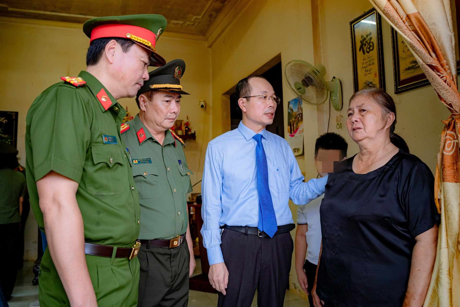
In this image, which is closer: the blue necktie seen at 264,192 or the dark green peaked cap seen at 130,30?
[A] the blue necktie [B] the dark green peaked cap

B

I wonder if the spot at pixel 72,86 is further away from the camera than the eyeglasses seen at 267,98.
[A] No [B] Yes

A

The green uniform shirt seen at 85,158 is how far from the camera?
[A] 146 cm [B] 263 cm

A

